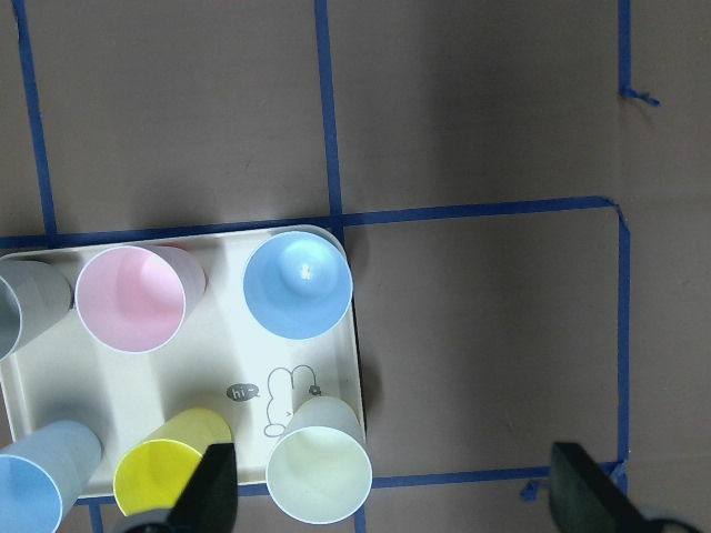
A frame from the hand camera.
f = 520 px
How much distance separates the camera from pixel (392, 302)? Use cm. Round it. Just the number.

44

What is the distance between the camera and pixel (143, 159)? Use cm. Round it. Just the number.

42

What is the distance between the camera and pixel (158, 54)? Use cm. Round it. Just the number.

41

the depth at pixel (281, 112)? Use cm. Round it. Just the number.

42

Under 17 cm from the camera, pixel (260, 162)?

No

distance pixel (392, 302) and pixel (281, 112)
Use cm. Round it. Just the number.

18

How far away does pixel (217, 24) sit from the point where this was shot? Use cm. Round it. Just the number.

41

